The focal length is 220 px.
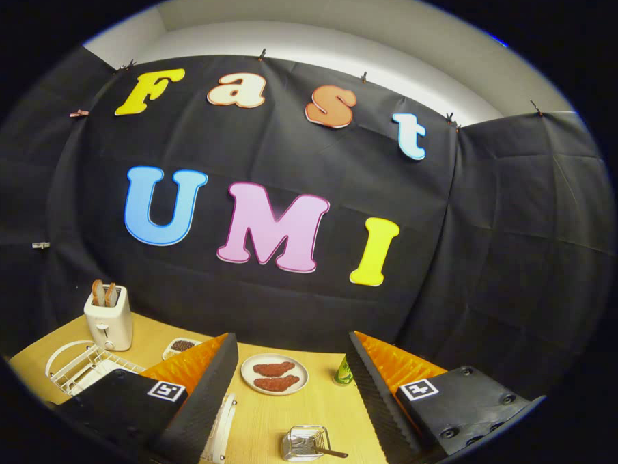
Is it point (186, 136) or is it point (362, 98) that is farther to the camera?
point (362, 98)

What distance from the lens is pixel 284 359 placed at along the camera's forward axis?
584 millimetres

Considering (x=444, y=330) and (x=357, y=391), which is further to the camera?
(x=444, y=330)

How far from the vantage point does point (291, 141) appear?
74.0 cm

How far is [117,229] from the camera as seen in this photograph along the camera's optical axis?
616mm

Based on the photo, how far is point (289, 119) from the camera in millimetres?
732

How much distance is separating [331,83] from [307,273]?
3.001 ft

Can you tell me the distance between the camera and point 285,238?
75.9 centimetres

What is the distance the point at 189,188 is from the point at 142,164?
0.810ft

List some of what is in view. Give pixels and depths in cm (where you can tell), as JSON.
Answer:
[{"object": "small bowl", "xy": [181, 346]}, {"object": "green can", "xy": [343, 372], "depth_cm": 50.1}, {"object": "white dish rack", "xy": [82, 365]}, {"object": "white plate", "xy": [222, 428]}, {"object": "wooden table", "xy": [291, 418]}, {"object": "toaster", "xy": [108, 319]}]

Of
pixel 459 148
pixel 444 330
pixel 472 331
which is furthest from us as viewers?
pixel 459 148

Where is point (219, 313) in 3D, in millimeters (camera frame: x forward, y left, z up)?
(712, 321, -334)

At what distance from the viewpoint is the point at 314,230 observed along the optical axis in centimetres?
77.6

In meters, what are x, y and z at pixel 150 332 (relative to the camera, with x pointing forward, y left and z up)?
(0.540, 0.533, -0.381)

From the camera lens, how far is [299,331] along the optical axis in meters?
0.779

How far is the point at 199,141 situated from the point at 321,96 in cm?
52.6

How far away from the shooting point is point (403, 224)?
2.836 feet

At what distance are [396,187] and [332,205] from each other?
29.3cm
